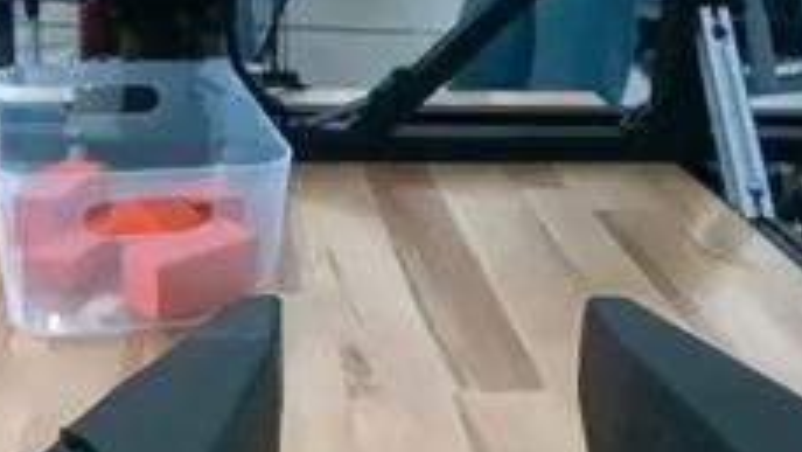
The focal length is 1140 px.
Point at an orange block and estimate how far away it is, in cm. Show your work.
Location: (187, 271)
Edge pixels: (123, 287), (256, 258)
Size in the image = √((256 − 123)² + (287 − 258)²) = 136 px
True size ≈ 6.5 cm
Distance = focal length × true size ÷ size in the image = 1140 × 6.5 ÷ 136 = 54.5 cm
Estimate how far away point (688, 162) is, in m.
0.80
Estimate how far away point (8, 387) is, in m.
0.48
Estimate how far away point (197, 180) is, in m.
0.52
